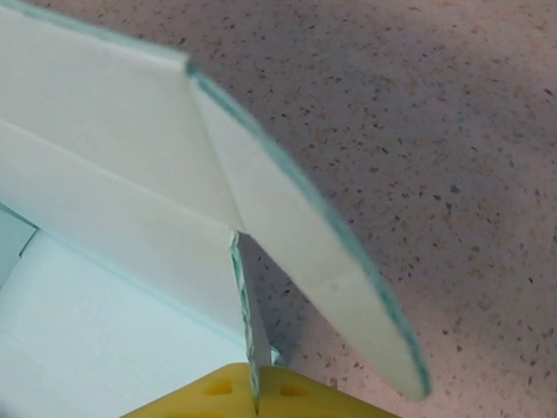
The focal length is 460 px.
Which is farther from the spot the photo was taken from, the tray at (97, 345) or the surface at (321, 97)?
the surface at (321, 97)

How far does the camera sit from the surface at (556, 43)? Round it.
24 centimetres

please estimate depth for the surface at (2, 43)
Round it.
6 centimetres

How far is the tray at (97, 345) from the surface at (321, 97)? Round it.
17 centimetres

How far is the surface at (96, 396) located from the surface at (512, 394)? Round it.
18 centimetres

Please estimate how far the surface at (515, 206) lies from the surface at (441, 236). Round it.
4 centimetres

